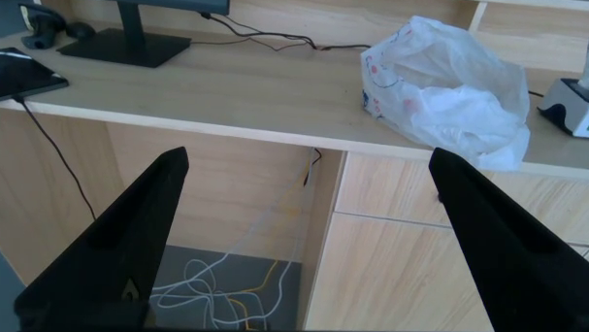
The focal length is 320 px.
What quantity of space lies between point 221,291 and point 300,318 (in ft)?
1.30

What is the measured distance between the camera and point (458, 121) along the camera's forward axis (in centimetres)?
41.5

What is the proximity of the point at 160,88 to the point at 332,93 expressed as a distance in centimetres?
30.2

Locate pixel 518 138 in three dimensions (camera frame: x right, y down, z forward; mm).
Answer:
(290, -36, 420)

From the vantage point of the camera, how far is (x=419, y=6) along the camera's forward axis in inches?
30.44

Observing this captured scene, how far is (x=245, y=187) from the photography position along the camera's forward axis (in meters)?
1.14

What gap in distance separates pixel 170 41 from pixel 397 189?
58.6cm

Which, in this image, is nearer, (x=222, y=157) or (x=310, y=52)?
(x=310, y=52)

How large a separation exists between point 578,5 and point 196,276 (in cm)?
136.7

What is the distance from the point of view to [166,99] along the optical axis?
51.1 centimetres

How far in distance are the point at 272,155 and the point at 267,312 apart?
1.926ft

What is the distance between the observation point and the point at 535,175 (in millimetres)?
475

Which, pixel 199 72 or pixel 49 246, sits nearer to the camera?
pixel 199 72

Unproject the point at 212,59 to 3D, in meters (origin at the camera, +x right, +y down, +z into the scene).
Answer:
(-0.171, -0.224, 0.682)

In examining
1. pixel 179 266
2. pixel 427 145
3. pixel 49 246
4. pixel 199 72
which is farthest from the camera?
pixel 179 266

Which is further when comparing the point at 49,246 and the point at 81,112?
the point at 49,246

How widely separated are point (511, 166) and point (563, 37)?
61.9 centimetres

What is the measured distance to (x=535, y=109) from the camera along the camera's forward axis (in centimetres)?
62.1

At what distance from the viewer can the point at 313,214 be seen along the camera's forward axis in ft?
3.16

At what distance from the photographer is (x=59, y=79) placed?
0.52m

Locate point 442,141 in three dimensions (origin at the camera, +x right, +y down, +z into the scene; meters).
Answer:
(0.190, -0.031, 0.415)

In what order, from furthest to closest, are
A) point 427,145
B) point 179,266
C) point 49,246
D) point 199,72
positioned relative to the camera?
point 179,266
point 49,246
point 199,72
point 427,145

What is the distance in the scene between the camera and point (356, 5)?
778 mm
